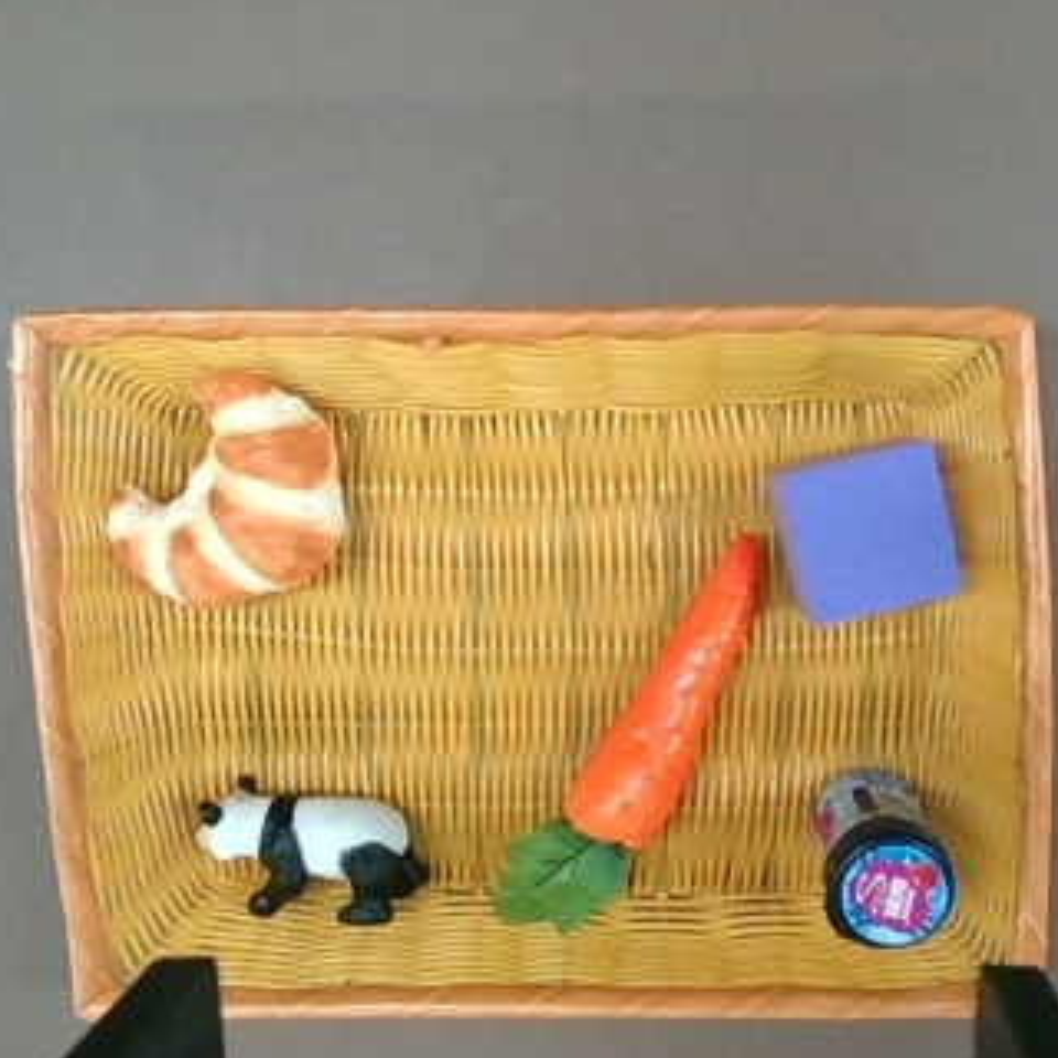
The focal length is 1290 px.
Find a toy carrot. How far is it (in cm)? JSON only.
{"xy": [560, 871], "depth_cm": 53.4}
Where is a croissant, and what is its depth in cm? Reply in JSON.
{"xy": [252, 527], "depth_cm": 50.4}
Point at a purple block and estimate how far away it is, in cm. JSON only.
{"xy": [861, 517], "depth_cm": 49.1}
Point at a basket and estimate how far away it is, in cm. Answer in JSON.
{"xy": [553, 467], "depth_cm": 55.3}
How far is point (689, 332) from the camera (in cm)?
48.9
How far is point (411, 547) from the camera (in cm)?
55.6
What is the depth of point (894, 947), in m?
0.488
